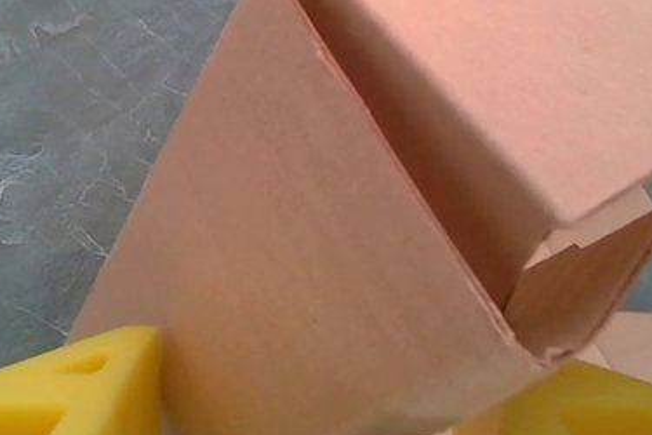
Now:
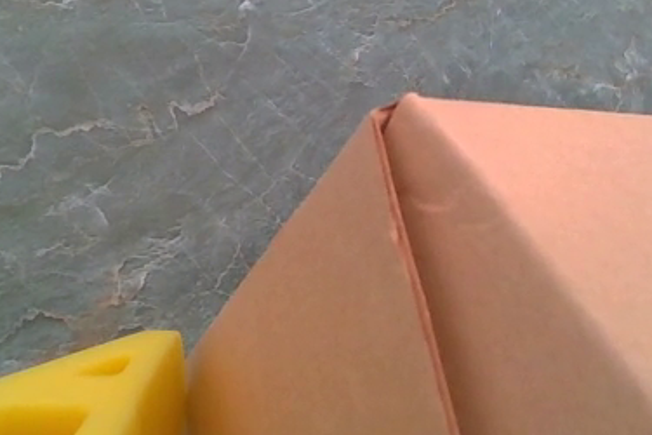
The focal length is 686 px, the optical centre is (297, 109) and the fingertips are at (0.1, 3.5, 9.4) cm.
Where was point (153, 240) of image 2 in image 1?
[12, 156]
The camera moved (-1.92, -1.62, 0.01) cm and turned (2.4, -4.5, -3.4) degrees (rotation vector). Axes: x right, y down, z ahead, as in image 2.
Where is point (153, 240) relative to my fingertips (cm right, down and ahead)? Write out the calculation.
Match in image 1: (12, 156)
Lens distortion: small
Without the rotation = (12, 156) rotated by (-2.4, 4.5, 3.4) degrees = (69, 168)
Parallax in x = 69 - 153 = -84 px
Pixels from centre = 69 - 297 = -228 px
Depth = (focal length · move right - pixels from centre · move ahead) / parallax = (686 · (-1.92) - (-228) · 0.01) / (-84) = (-1317.12 - (-2.28)) / (-84) = -1314.84 / (-84) = 15.7 cm
Right of the camera = (x - centre x) · depth / focal length = (153 - 297) · 15.7 / 686 = -3.3 cm
Down from the camera = (y - centre y) · depth / focal length = (240 - 109) · 15.7 / 686 = 3.0 cm
Offset = (right, down, depth) - fingertips = (-3.3, 3.0, 15.7) - (0.1, 3.5, 9.4) = (-3.4, -0.5, 6.3) cm
Between the fingers? no
